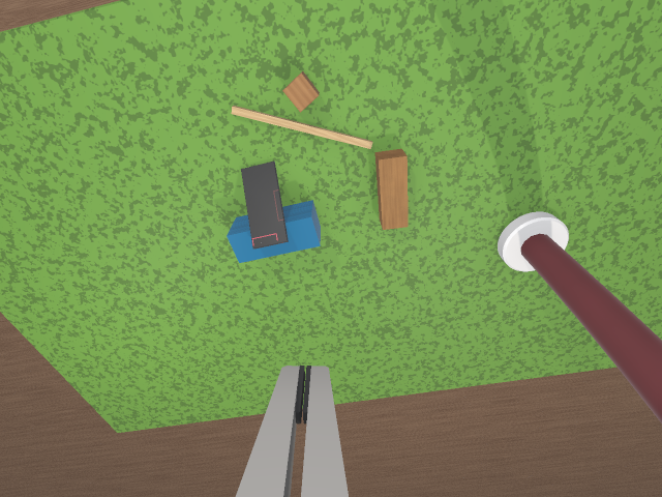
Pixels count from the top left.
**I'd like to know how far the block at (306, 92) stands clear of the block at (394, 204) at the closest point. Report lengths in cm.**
9.7 cm

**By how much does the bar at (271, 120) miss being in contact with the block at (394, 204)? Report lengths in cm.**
0.9 cm

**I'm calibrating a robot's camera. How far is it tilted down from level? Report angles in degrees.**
58°

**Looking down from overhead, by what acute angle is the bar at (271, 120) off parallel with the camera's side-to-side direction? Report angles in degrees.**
14°

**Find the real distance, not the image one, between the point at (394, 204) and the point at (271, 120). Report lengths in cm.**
17.9 cm

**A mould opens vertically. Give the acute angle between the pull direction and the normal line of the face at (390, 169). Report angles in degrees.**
0°

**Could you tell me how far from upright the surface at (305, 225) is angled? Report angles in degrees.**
89°

